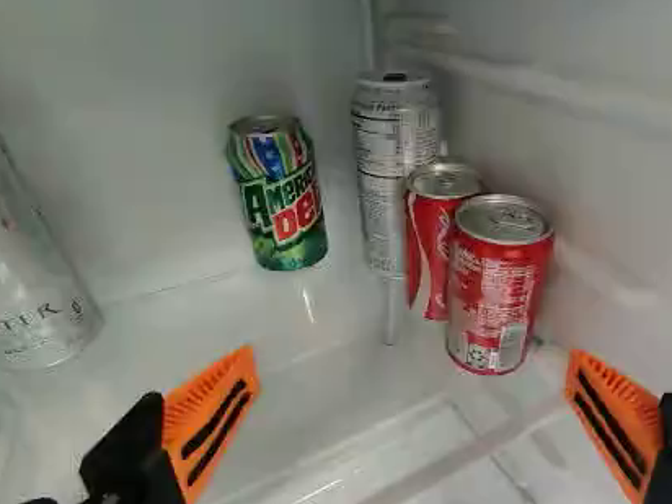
The range from the camera to the point at <622, 382> is 12.4 cm.
The depth of the sidewall at <658, 193> is 14.8 cm.
The photo places the point at <147, 304> at a depth of 37.2 cm.
